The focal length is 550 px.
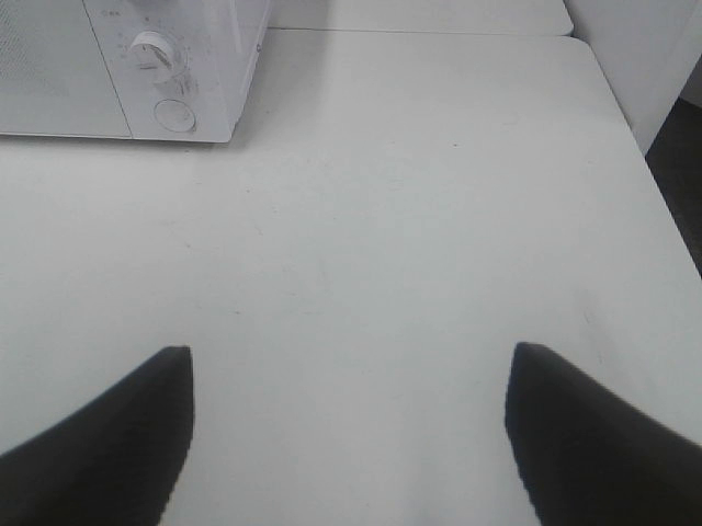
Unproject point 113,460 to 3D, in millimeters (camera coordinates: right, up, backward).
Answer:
(-35, -32, -82)

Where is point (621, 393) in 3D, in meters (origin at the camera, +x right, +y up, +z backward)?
(0.184, -0.103, -0.376)

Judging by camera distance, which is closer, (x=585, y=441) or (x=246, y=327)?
(x=585, y=441)

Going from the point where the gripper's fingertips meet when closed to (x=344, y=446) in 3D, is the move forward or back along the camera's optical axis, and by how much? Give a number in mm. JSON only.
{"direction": "forward", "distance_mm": 230}

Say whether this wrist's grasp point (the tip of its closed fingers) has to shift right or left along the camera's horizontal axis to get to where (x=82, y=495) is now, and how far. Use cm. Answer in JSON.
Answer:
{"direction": "left", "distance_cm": 3.5}

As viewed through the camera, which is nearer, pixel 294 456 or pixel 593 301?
pixel 294 456

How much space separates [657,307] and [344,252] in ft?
0.805

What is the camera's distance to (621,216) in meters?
0.487

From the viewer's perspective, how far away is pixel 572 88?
61.6 centimetres

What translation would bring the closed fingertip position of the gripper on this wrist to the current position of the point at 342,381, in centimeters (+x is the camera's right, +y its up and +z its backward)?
(-0.6, -6.5, -25.9)

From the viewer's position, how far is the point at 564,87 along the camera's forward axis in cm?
61.7

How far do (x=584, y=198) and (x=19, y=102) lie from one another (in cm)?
51.7

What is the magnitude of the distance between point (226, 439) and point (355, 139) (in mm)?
316

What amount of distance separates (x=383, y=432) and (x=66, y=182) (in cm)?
36.6

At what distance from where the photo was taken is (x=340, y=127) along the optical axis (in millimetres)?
564

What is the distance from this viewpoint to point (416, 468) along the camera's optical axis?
1.122ft

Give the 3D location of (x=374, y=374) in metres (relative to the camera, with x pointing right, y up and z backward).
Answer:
(0.017, -0.092, -0.383)

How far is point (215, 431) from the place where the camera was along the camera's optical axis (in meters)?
0.357

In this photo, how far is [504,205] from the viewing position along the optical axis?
19.43 inches

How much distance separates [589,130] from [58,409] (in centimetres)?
53.2

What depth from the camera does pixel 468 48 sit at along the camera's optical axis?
2.185 ft

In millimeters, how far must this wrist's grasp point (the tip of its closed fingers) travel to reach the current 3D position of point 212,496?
258

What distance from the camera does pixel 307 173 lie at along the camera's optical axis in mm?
518

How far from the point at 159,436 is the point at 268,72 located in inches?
22.81

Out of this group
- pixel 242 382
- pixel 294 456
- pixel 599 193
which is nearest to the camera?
pixel 294 456

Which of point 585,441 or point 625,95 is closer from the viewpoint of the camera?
point 585,441

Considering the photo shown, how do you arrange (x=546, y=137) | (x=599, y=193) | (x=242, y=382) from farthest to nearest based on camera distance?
(x=546, y=137) → (x=599, y=193) → (x=242, y=382)
